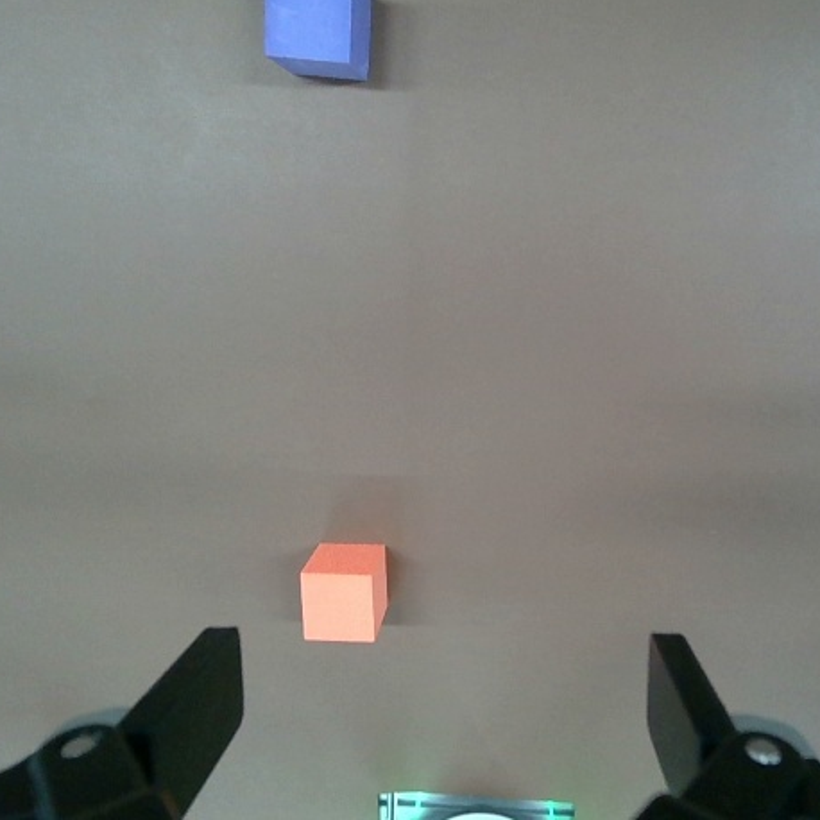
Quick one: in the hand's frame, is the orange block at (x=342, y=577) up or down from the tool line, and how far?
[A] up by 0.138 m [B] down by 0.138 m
[B] down by 0.138 m
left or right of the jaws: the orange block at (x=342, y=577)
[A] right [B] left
[B] left
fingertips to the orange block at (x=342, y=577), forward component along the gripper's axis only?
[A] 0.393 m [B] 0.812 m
[A] 0.393 m
